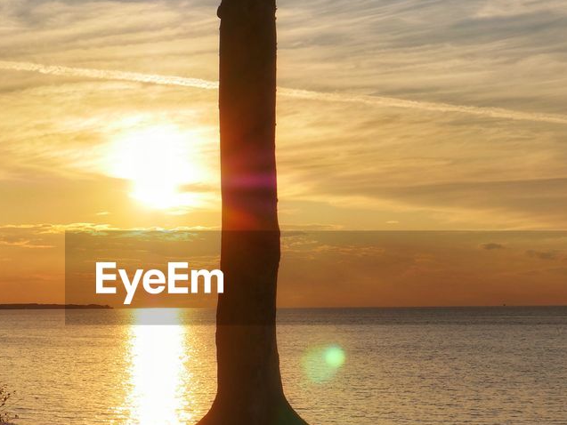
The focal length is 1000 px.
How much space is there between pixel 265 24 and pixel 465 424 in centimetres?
2408

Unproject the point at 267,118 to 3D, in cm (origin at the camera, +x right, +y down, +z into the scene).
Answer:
(-26, -151, 1623)

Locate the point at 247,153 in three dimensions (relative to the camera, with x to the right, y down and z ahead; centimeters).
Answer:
(-58, -95, 1618)

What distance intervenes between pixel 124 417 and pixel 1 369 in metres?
34.3

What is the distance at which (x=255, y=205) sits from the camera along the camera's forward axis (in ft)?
53.4

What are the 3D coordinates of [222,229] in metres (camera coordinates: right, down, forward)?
(-1.01, 0.29, 16.58)

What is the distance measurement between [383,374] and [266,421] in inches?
1969

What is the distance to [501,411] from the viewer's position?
42.1m

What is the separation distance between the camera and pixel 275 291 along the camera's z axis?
16.5 metres

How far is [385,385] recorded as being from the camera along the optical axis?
55077 mm

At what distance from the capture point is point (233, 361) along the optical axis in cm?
1611

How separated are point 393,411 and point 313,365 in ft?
120

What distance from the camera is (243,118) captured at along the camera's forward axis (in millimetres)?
16135

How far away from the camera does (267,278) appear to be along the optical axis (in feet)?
53.3

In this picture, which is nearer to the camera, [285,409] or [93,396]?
[285,409]

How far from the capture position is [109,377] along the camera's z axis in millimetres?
63420

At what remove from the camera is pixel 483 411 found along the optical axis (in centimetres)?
4184

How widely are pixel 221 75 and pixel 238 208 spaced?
7.21 feet

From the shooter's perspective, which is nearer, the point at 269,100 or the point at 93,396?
the point at 269,100

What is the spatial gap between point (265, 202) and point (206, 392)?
3885cm
